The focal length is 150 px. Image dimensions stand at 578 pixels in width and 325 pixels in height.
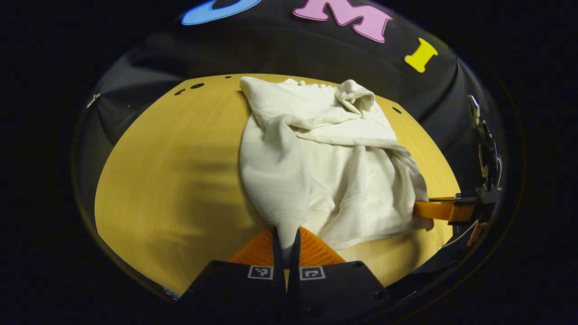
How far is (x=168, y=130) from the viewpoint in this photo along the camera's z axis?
22.5 centimetres

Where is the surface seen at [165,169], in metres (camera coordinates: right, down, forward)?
(-0.200, 0.007, 0.173)

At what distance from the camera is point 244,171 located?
0.179 metres

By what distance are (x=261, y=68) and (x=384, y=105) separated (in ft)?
1.760

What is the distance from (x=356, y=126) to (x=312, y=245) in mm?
302

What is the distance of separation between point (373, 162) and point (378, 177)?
0.036 meters

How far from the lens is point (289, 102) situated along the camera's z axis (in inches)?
11.51

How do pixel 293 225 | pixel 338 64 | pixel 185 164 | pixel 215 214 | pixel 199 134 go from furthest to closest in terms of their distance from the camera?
1. pixel 338 64
2. pixel 199 134
3. pixel 185 164
4. pixel 215 214
5. pixel 293 225

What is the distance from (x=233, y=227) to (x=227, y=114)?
24.9 centimetres

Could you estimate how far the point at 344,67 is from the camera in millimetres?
421

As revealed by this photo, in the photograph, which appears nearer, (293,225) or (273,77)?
(293,225)

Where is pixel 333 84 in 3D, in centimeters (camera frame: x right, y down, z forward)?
(19.3, -39.9, 50.6)

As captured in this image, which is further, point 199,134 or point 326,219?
point 199,134

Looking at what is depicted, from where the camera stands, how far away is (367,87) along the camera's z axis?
0.499m

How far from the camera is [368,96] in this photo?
281 millimetres

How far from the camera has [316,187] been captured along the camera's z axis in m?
0.181

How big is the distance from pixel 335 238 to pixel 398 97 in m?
0.775

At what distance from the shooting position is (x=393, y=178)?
205 mm

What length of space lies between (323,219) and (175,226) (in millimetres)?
188

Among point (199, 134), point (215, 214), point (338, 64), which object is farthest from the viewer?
point (338, 64)

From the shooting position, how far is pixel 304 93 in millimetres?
341

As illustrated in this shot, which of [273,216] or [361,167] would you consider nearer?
[273,216]

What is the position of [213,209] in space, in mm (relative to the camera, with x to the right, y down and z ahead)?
(-92, 60, 154)
